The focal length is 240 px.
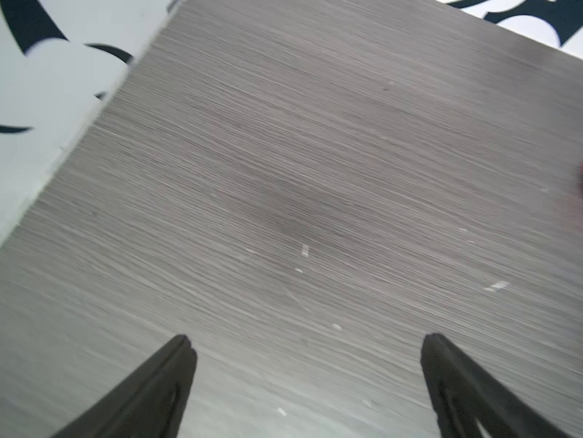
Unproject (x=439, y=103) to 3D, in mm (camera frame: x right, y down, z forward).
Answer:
(179, -130, 283)

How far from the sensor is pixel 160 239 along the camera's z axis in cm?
22.7

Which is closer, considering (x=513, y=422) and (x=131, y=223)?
(x=513, y=422)

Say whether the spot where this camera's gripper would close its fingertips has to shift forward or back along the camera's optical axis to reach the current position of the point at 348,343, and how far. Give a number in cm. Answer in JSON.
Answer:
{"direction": "forward", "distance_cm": 11.2}

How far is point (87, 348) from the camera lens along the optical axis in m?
0.203

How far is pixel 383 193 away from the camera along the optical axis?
0.811 ft

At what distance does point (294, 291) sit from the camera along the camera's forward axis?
0.716 feet

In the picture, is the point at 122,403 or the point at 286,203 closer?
the point at 122,403

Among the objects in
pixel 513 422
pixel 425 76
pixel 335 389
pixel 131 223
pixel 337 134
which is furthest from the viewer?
pixel 425 76

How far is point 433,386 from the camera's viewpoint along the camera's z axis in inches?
3.60

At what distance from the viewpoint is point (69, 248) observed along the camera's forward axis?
22.4 cm

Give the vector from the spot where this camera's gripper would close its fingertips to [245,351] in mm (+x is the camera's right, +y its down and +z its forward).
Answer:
(-41, 53, 108)

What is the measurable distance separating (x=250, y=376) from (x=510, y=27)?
0.529 meters

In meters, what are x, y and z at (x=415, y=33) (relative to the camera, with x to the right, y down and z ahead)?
(0.168, -0.236, 0.317)

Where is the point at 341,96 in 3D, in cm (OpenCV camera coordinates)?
(6.0, -13.4, 28.0)

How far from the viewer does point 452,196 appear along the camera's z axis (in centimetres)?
25.0

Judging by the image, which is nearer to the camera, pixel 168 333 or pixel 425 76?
pixel 168 333

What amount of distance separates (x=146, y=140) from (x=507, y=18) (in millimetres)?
500

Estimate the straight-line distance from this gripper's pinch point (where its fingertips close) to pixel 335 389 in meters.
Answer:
0.135

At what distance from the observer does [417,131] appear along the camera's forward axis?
270mm

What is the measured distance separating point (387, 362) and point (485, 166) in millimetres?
222

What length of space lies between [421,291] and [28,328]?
1.080 ft

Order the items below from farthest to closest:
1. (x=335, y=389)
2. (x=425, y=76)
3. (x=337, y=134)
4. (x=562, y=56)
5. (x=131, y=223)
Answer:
(x=562, y=56) → (x=425, y=76) → (x=337, y=134) → (x=131, y=223) → (x=335, y=389)

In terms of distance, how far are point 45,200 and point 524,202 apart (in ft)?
1.571

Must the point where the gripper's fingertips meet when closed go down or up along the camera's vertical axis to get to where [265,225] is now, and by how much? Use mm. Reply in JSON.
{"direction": "up", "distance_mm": 43}

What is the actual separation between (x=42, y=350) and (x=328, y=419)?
228mm

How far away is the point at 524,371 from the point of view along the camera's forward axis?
20.9cm
